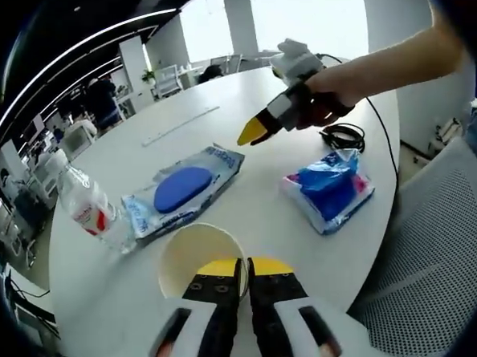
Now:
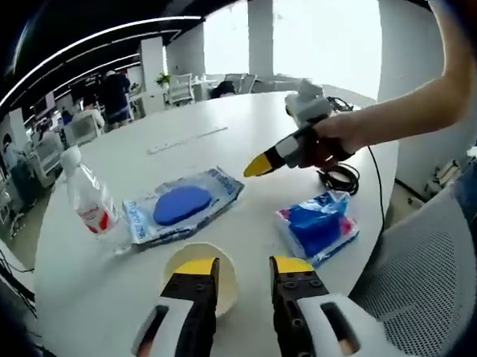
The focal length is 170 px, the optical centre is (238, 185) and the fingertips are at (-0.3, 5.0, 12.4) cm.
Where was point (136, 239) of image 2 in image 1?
[139, 233]
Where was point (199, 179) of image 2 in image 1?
[197, 159]
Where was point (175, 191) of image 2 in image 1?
[173, 175]
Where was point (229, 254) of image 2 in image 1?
[233, 234]
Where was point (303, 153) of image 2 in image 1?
[299, 112]
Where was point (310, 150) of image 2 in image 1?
[306, 109]
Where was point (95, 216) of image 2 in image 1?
[91, 216]
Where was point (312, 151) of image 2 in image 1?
[308, 110]
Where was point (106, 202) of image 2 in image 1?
[99, 200]
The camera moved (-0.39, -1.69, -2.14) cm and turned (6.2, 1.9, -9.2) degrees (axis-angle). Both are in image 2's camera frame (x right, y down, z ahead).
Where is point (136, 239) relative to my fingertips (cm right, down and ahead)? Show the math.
Same point in image 1: (139, 233)
Lens distortion: too large to triangulate
Estimated depth ≈ 21.9 cm
Right of the camera ≈ -15.9 cm
Down from the camera ≈ 8.3 cm
From the fingertips = (right, down, depth) - fingertips = (-15.9, 8.3, 21.9) - (-0.3, 5.0, 12.4) = (-15.6, 3.3, 9.5) cm
If I closed now, would that point be between the fingertips? no
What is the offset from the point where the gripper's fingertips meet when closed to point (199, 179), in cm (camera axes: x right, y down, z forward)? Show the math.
Same point in image 1: (197, 159)
Lens distortion: small
Corrected for the turn = (197, 159) rotated by (-6.2, -1.9, 9.2) degrees = (195, 171)
Parallax in y = 171 - 179 = -8 px, too small to triangulate
Estimated depth ≈ 34.4 cm
Right of the camera ≈ -8.1 cm
Down from the camera ≈ -1.3 cm
From the fingertips = (right, down, depth) - fingertips = (-8.1, -1.3, 34.4) - (-0.3, 5.0, 12.4) = (-7.8, -6.3, 22.0) cm
If I closed now, would that point be between the fingertips? no
